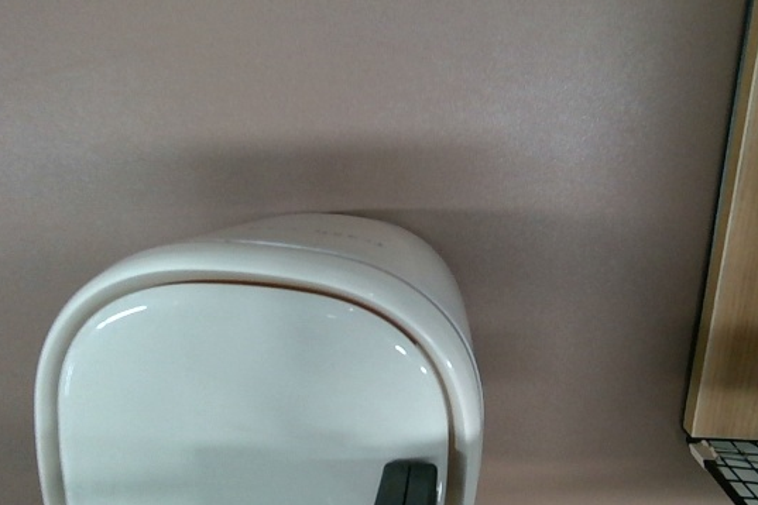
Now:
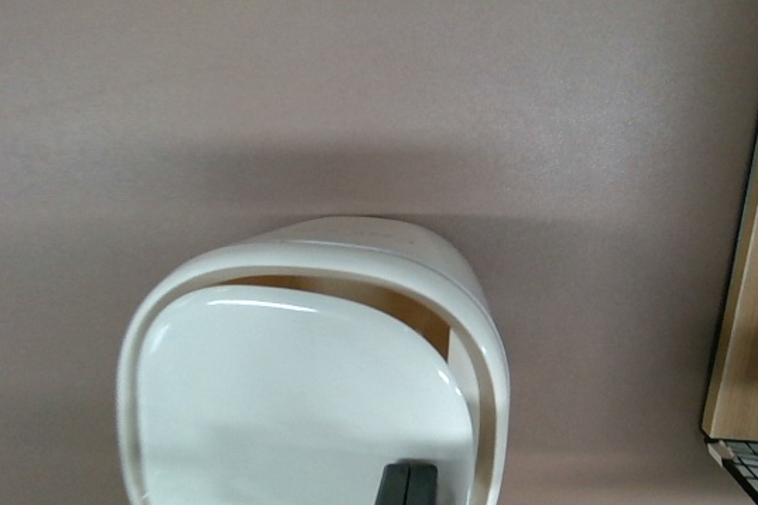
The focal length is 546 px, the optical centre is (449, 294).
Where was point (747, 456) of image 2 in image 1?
[731, 456]
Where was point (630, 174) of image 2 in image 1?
[596, 153]
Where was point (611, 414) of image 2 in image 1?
[586, 413]
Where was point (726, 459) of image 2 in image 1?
[708, 460]
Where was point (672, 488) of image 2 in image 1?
[654, 491]
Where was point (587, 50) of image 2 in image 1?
[545, 19]
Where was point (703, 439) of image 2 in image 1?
[685, 438]
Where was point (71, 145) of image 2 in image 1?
out of view
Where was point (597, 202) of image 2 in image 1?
[562, 185]
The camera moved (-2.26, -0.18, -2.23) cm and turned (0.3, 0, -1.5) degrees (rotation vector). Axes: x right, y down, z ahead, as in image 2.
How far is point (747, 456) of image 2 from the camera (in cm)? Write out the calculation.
Match in image 1: (731, 456)
Lens distortion: small
Corrected for the turn = (731, 456) rotated by (-0.3, 0, 1.5) degrees = (727, 466)
Shift in x = 727 - 747 = -20 px
Pixels from centre = 727 - 449 = 278 px
Depth = (focal length * move right - pixels from centre * move ahead) / shift = (546 * (-2.26) - 278 * (-2.23)) / (-20) = (-1233.96 - (-619.94)) / (-20) = -614.02 / (-20) = 30.7 cm
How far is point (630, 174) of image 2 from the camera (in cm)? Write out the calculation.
Match in image 1: (596, 153)
Lens distortion: small
Corrected for the turn = (596, 153) rotated by (-0.3, 0, 1.5) degrees = (599, 160)
Shift in x = 599 - 630 = -31 px
Pixels from centre = 599 - 449 = 150 px
Depth = (focal length * move right - pixels from centre * move ahead) / shift = (546 * (-2.26) - 150 * (-2.23)) / (-31) = (-1233.96 - (-334.5)) / (-31) = -899.46 / (-31) = 29.0 cm
